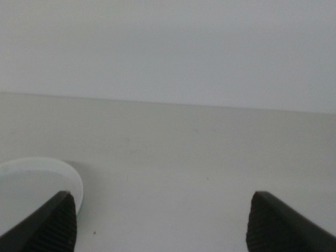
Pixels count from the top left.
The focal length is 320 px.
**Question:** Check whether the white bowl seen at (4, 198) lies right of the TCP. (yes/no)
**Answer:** no

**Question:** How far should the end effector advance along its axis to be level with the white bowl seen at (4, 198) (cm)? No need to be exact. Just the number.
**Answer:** 30

